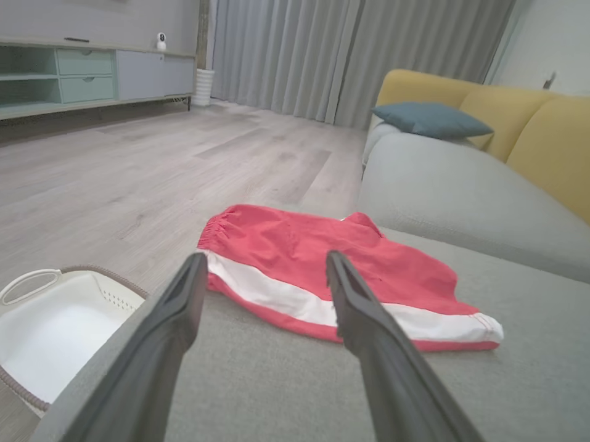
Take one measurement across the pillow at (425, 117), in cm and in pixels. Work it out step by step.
Actual size ≈ 63.3 cm
Edge pixels: (374, 107), (492, 132)
Size in pixels = sqrt((492 - 374)^2 + (132 - 107)^2) = 121 px
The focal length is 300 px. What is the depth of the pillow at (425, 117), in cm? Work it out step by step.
Distance from the camera = focal length * actual size / size in pixels = 300 * 63.3 / 121 = 156.9 cm
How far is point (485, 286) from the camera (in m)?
0.363
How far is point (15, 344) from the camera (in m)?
0.503
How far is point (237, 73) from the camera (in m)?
3.752
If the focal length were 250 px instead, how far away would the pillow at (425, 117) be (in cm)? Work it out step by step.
Distance from the camera = focal length * actual size / size in pixels = 250 * 63.3 / 121 = 130.8 cm
